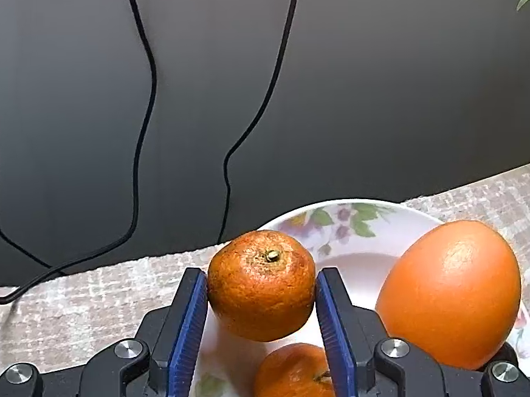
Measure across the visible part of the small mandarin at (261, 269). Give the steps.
Real size ~ 3.8 cm
Edge pixels: (261, 229), (261, 342)
Apparent size = 342 - 229 = 113 px
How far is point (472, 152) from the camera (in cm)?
51.0
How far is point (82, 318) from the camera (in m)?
0.16
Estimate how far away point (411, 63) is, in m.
0.33
